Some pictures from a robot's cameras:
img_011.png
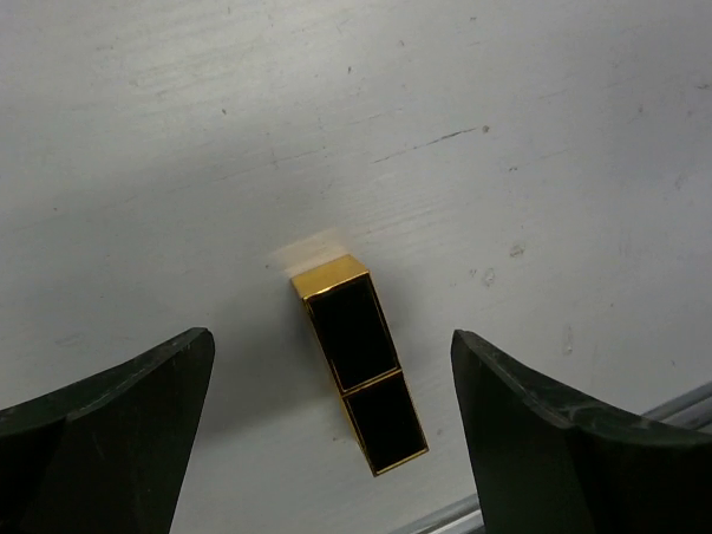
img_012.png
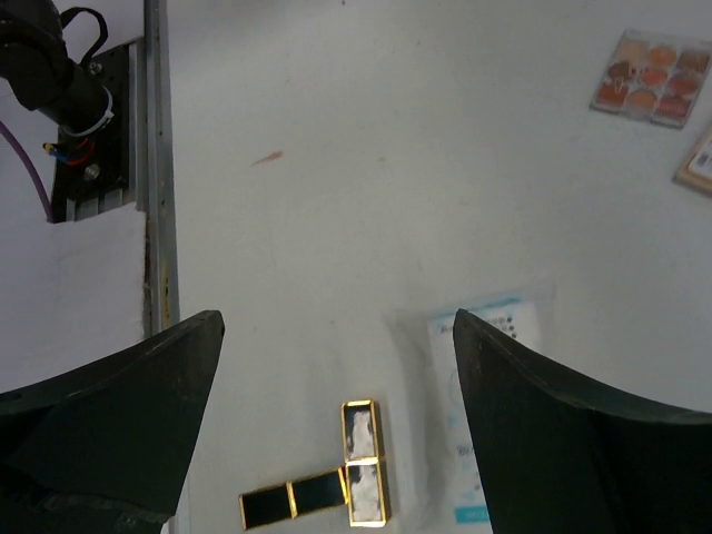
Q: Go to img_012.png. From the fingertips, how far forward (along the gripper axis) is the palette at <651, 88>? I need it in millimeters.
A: 234 millimetres
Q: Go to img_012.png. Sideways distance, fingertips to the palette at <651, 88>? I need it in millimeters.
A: 227 millimetres to the right
